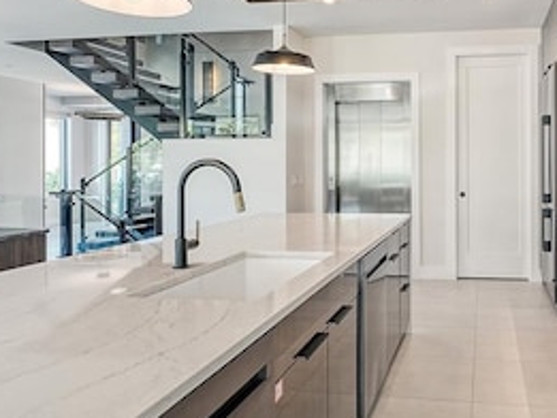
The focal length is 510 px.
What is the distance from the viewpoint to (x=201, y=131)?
5992 mm

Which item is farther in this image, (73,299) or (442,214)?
(442,214)

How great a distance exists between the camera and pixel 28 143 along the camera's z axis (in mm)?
8841

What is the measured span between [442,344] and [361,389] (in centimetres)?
131

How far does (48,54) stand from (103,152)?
14.1 ft

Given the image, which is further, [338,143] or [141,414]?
[338,143]

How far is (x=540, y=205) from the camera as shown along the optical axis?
4.45m

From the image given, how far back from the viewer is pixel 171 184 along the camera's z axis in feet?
19.8

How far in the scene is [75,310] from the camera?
1471 mm

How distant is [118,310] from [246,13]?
4018 mm

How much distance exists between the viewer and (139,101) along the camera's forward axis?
688 centimetres

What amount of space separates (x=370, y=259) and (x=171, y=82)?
16.9 ft

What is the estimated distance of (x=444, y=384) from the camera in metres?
2.81

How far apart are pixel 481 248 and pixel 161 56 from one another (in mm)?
4597

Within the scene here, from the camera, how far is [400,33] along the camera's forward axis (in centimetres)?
516

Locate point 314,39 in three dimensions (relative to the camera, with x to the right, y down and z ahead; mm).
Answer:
(439, -1888, 5595)

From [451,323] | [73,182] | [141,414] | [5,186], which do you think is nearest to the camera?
[141,414]

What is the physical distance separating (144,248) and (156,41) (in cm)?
498

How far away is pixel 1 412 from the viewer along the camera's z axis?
90 centimetres

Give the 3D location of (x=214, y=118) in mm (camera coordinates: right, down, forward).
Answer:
(-620, -1021, 5930)

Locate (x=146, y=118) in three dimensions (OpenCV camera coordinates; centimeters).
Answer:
(-151, -116, 690)

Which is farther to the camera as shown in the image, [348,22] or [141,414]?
[348,22]

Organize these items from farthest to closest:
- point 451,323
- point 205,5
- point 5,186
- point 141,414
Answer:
point 5,186
point 205,5
point 451,323
point 141,414
